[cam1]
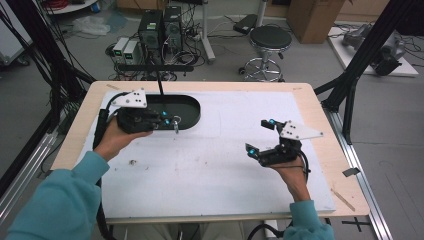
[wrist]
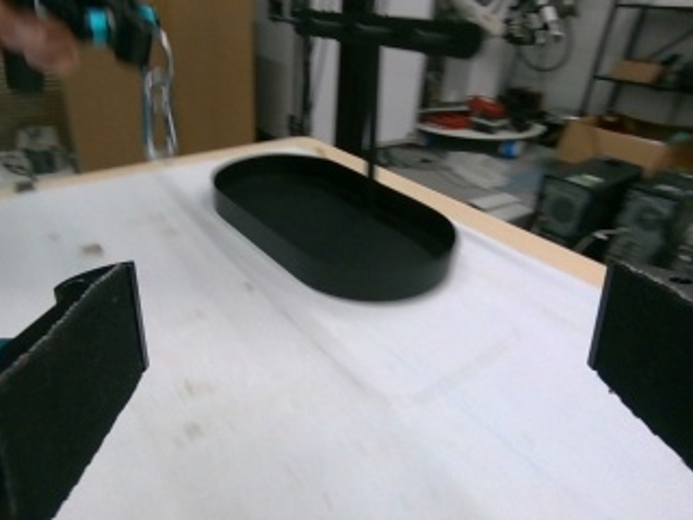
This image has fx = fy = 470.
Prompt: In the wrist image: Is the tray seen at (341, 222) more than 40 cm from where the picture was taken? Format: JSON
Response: {"value": true}

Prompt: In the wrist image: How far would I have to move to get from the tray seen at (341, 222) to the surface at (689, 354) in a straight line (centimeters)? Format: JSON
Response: {"value_cm": 42.5}

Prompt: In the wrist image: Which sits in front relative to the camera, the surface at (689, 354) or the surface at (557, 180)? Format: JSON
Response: {"value": "surface at (689, 354)"}

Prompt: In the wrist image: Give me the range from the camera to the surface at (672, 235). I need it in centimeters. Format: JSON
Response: {"value_cm": 156.8}

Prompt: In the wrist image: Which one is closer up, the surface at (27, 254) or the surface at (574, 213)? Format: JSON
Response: {"value": "surface at (27, 254)"}

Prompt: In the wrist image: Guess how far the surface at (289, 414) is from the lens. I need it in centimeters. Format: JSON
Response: {"value_cm": 27.0}

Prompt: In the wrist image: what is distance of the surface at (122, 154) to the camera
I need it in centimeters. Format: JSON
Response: {"value_cm": 198.3}

